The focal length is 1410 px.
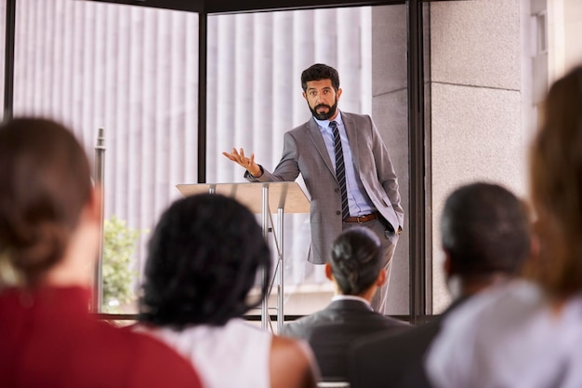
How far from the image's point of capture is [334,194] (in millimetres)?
8881

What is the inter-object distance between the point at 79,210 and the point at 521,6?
8.71m

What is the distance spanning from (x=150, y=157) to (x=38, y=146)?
9032mm

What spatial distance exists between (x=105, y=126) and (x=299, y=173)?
1.77 meters

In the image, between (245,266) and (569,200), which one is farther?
(245,266)

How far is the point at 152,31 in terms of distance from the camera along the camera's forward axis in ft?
35.3

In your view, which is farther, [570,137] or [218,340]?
[218,340]

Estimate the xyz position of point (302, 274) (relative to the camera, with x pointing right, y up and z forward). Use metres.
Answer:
(0.09, -0.61, 10.75)

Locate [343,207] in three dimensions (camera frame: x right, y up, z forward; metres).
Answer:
(0.33, -0.08, 8.88)

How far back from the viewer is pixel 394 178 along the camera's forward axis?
9.09 m

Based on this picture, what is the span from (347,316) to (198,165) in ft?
23.0

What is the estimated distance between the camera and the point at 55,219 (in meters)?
1.81

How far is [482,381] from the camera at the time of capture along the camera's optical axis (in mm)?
1597

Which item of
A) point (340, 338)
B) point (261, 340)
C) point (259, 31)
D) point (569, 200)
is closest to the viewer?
point (569, 200)

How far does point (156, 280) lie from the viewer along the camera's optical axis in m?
2.51

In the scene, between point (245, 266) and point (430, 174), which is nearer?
point (245, 266)

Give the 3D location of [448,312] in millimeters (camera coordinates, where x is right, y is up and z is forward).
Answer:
(309, -232, 2767)

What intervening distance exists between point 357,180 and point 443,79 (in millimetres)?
1683

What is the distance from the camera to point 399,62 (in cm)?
1045

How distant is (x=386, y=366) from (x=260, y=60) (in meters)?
8.04

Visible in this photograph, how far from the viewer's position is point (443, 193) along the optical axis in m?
10.4

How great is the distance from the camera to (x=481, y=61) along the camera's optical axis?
33.8 feet

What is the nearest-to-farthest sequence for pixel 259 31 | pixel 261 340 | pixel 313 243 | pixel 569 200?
pixel 569 200 → pixel 261 340 → pixel 313 243 → pixel 259 31
